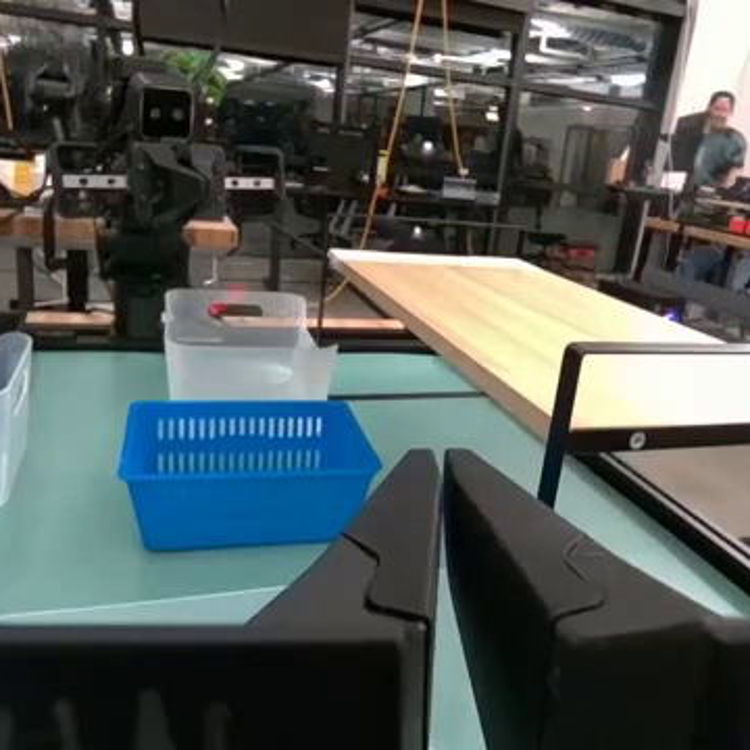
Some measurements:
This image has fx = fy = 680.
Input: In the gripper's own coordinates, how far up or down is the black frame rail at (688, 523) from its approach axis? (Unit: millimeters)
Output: 211 down
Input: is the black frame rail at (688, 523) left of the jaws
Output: no
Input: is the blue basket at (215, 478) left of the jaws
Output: yes
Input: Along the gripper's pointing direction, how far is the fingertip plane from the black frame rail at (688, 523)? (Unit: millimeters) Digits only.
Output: 315
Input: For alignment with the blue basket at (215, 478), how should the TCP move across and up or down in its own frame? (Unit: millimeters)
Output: 111 left, 136 down
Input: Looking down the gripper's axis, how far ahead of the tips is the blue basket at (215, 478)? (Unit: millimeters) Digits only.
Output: 247
